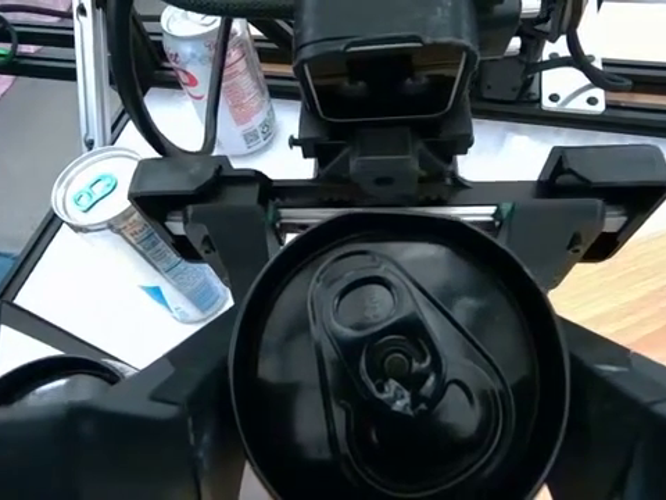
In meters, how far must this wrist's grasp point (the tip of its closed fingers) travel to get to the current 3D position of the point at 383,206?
0.063

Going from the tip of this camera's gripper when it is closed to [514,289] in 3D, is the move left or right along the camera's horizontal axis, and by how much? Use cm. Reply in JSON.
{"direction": "right", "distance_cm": 2.3}

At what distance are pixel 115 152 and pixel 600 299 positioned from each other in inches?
11.37

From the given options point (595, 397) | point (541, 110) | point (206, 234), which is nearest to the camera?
point (595, 397)

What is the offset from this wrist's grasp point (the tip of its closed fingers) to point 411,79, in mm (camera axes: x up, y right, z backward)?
(66, 11, -15)

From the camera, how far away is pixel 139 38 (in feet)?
1.436

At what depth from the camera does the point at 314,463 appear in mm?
76

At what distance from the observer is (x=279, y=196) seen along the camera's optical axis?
163 millimetres

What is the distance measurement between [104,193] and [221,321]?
17.3 cm

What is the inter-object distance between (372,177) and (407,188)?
0.013m

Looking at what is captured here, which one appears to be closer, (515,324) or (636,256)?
(515,324)

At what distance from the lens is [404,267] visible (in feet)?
0.271

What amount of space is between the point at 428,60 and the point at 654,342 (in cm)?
22.5

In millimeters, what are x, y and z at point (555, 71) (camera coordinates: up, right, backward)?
(158, 197, -391)

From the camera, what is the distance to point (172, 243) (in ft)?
0.593

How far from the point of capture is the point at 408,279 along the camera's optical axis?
0.081m

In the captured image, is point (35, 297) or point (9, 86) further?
point (9, 86)

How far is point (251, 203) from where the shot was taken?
0.479 ft

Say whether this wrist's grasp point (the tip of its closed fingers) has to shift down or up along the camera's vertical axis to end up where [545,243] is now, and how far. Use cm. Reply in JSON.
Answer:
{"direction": "up", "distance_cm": 2.1}

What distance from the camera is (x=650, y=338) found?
24.6cm

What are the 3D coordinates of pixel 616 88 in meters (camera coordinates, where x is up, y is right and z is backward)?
(0.138, 0.241, -0.375)

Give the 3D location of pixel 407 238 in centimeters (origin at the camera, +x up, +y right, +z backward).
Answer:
(0.2, 1.4, -8.6)

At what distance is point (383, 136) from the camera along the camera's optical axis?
0.147 m

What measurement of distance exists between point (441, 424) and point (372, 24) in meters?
0.093

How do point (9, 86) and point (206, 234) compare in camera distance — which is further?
point (9, 86)

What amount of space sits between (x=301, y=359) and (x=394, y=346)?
0.67 inches

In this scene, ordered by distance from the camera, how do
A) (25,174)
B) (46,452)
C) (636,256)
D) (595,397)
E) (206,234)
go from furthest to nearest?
(25,174)
(636,256)
(206,234)
(595,397)
(46,452)
